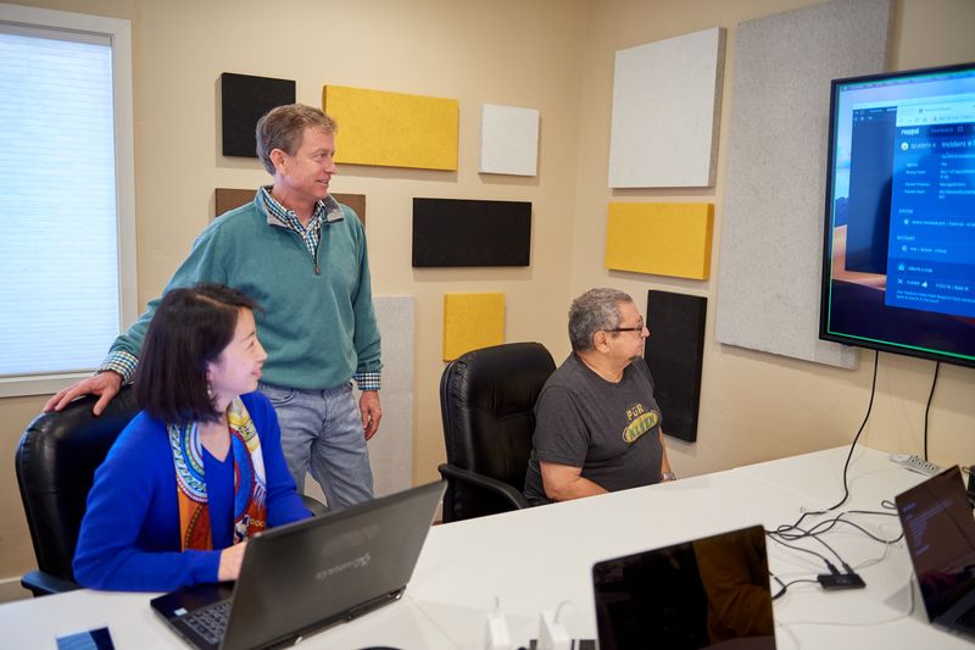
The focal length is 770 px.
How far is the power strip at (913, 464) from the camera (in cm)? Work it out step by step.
Endpoints: (892, 455), (938, 472)
Physical size ~ 15.1 cm
Size in pixels = sqrt((938 - 892)**2 + (472 - 455)**2) = 49 px
Depth = focal length * physical size / size in pixels = 770 * 15.1 / 49 = 237.3 cm
